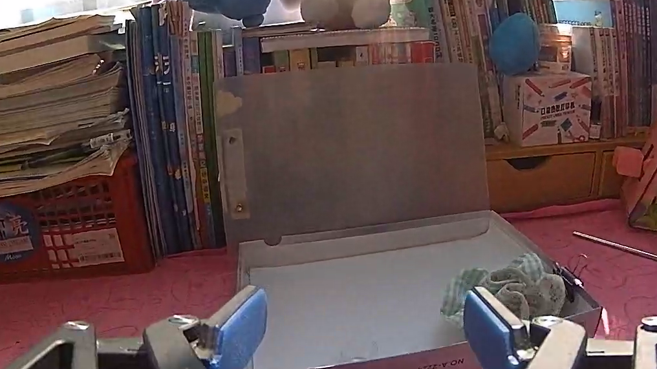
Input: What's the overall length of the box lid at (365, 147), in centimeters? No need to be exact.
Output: Around 31 centimeters.
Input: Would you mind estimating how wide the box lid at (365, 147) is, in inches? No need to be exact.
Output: Around 7 inches.
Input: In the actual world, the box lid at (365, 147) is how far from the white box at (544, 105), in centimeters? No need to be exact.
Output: Around 26 centimeters.
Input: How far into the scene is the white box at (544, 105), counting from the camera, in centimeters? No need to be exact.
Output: Around 62 centimeters.
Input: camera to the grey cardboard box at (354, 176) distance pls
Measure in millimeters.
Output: Around 560 millimeters.
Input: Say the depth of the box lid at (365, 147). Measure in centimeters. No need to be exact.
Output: Around 56 centimeters.
